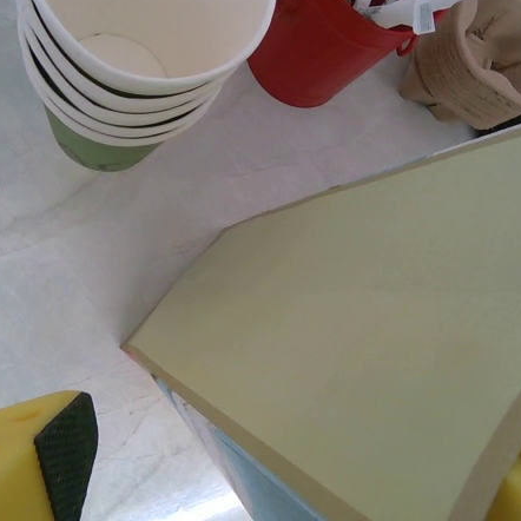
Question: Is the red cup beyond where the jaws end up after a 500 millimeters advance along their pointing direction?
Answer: No

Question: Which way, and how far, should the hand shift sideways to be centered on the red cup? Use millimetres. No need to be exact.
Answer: Best guess: 48 millimeters to the right.

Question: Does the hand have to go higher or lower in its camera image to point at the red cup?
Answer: Direction: up.

